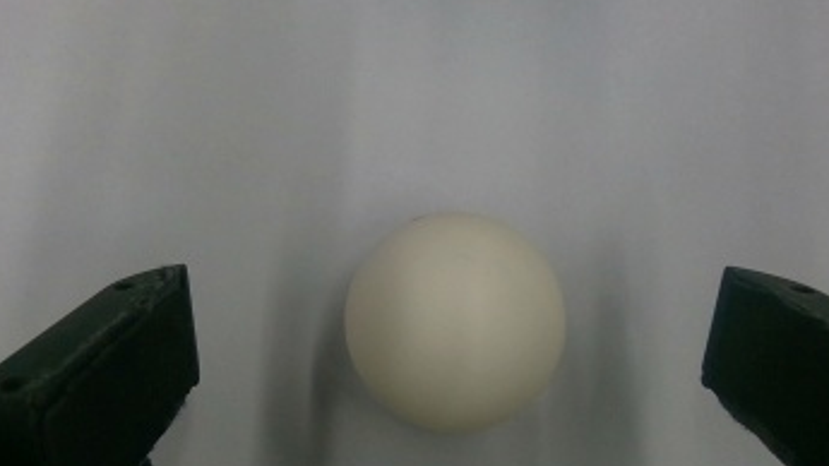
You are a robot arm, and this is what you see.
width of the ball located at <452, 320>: 41 millimetres
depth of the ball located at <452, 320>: 87 millimetres
